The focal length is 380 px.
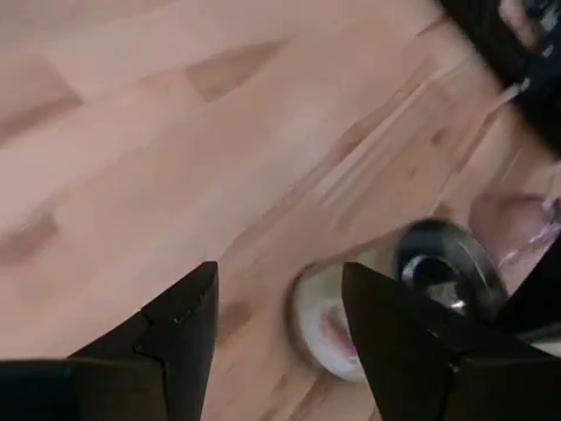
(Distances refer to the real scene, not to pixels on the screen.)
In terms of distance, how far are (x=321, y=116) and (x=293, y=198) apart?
8.3cm

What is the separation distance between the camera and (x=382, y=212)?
314 mm

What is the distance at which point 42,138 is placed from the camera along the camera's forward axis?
0.20 m

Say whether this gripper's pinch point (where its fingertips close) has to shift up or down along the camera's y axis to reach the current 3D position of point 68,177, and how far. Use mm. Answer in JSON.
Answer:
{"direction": "up", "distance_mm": 37}

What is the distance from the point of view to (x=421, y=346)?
0.227 feet

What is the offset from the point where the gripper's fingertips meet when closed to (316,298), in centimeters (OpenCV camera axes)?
(1.9, 3.5, 12.2)

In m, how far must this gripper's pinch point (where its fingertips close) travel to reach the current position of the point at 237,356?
0.13

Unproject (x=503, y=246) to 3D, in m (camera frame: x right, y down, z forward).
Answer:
(0.198, 0.032, 0.353)

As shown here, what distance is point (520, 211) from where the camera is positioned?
0.34 metres

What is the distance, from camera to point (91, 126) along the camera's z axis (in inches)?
8.64

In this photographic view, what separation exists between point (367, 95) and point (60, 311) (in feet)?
0.98

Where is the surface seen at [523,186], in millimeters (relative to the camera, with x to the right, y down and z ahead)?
(261, -26, 428)

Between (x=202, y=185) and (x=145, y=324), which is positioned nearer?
(x=145, y=324)

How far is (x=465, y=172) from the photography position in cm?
38.6

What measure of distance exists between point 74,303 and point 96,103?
0.396 feet

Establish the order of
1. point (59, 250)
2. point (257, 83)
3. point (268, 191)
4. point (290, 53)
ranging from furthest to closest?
point (290, 53) → point (257, 83) → point (268, 191) → point (59, 250)

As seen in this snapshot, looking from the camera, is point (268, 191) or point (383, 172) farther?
point (383, 172)

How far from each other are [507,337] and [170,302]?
6.3 cm

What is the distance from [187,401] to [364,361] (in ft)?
0.14

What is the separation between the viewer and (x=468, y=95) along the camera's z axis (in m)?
0.43

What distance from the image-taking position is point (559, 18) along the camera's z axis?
56.1 cm

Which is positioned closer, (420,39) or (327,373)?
(327,373)

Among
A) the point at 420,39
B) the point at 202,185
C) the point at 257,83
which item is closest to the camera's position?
the point at 202,185

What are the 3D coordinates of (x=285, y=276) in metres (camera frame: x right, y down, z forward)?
(0.003, 0.044, 0.252)

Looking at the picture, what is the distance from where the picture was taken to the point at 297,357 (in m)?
0.24

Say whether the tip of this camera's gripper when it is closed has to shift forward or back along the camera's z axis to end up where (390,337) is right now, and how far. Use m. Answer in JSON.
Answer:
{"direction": "back", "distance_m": 0.030}

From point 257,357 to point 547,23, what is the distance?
0.63 metres
